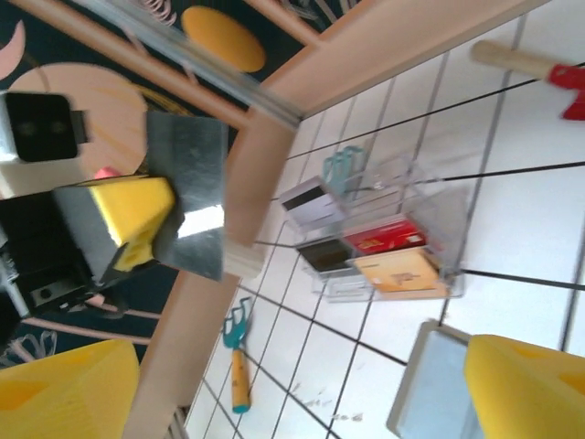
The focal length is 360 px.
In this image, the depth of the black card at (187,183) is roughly 18.6 cm.
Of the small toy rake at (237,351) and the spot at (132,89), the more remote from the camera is the spot at (132,89).
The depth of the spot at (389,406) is 34.3 cm.
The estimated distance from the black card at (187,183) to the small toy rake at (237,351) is 49.7 cm.
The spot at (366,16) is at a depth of 52.8 cm.
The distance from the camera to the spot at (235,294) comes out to 76.2 cm.
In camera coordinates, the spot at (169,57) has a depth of 76.9 cm.
